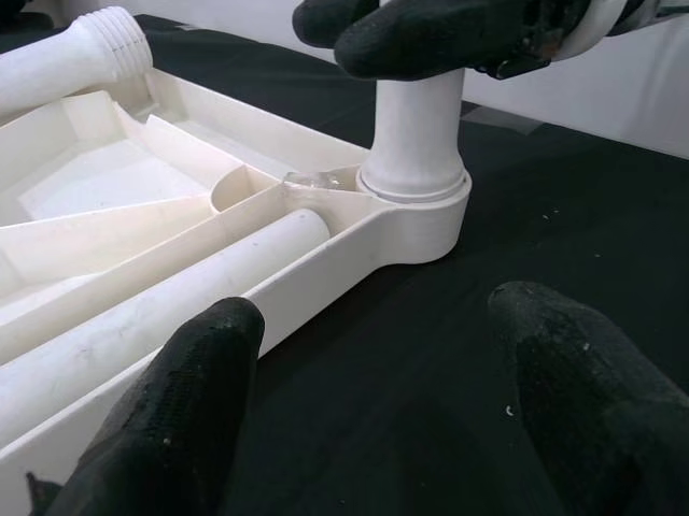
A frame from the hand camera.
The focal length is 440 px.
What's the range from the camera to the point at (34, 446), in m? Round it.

Its depth is about 0.12 meters.

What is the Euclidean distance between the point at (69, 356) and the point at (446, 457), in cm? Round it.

That's roughly 14 centimeters.

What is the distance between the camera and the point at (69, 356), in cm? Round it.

The camera is 15 centimeters from the point at (69, 356).

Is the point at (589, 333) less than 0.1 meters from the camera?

Yes

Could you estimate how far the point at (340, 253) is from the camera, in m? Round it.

Its depth is about 0.20 meters.

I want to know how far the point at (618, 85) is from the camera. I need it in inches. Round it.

Maybe 14 inches.

